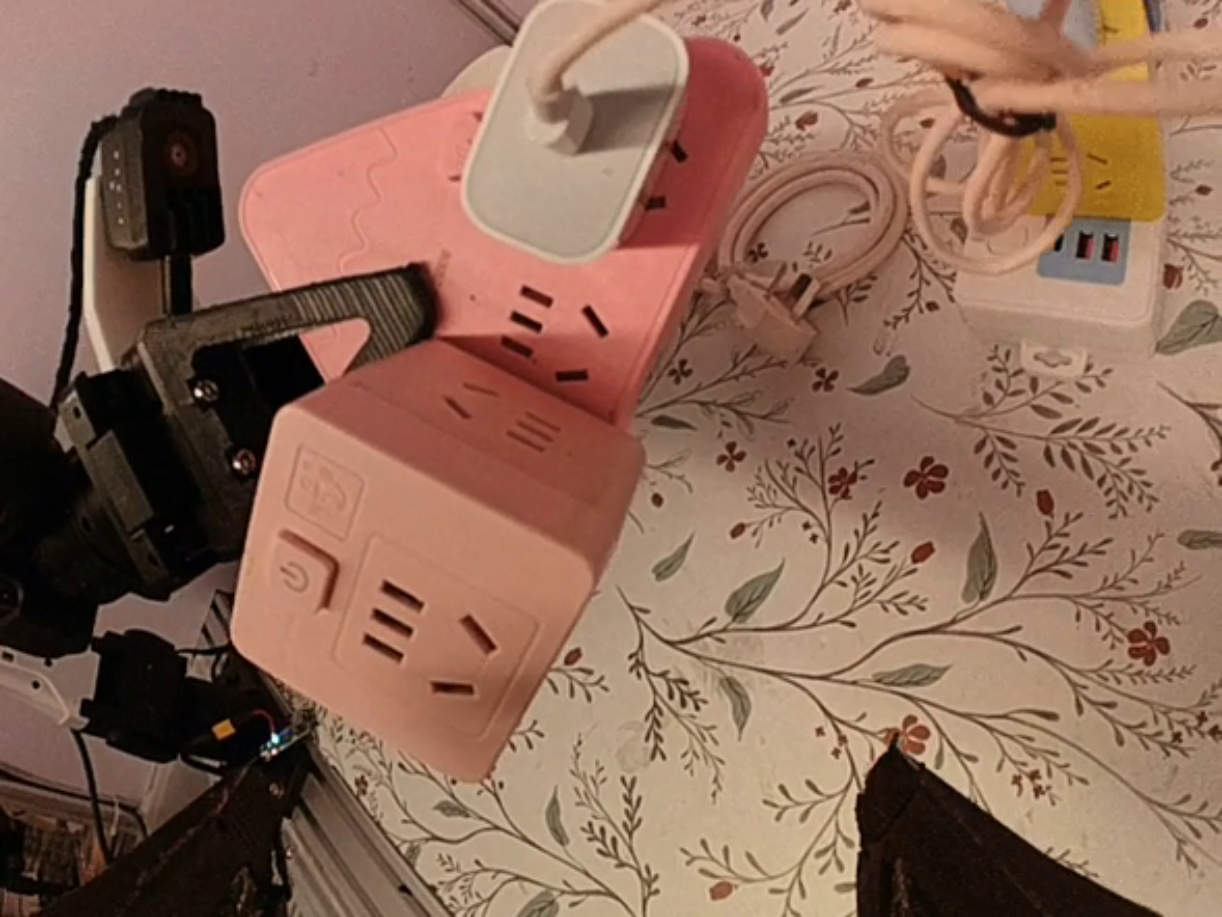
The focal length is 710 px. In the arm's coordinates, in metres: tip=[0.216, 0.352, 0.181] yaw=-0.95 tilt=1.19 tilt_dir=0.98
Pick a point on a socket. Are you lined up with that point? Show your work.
Socket: pixel (440, 507)
Spot straight below the gripper: (909, 813)
Gap right in the image ≈ -0.004 m
Gap up in the image ≈ 0.043 m
Image right, in the arm's axes = (cos(yaw), sin(yaw)) = (cos(-0.95), sin(-0.95)) = (0.582, -0.813)
Image up, in the arm's axes = (-sin(yaw), cos(yaw)) = (0.813, 0.582)
Move = gap right × image right + gap up × image up = -0.004 × (0.582, -0.813) + 0.043 × (0.813, 0.582) = (0.033, 0.028) m
Goal = tip + move = (0.216, 0.352) + (0.033, 0.028) = (0.249, 0.380) m
Length of the move = √(0.033² + 0.028²) = 0.043 m
Lined up (within 0.02 m)? 0.043 ≥ 0.02, so no
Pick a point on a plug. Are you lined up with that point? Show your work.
Plug: pixel (561, 173)
Spot straight below the gripper: (909, 813)
Gap right in the image ≈ 0.031 m, after correcting for the viewing angle (in raw pixels, the point is left of the landing spot)
Gap up in the image ≈ 0.083 m
Image right, in the arm's axes = (cos(yaw), sin(yaw)) = (cos(-0.95), sin(-0.95)) = (0.582, -0.813)
Image up, in the arm's axes = (-sin(yaw), cos(yaw)) = (0.813, 0.582)
Move = gap right × image right + gap up × image up = 0.031 × (0.582, -0.813) + 0.083 × (0.813, 0.582) = (0.086, 0.023) m
Goal = tip + move = (0.216, 0.352) + (0.086, 0.023) = (0.302, 0.375) m
Length of the move = √(0.086² + 0.023²) = 0.089 m
Lined up (within 0.02 m)? 0.089 ≥ 0.02, so no
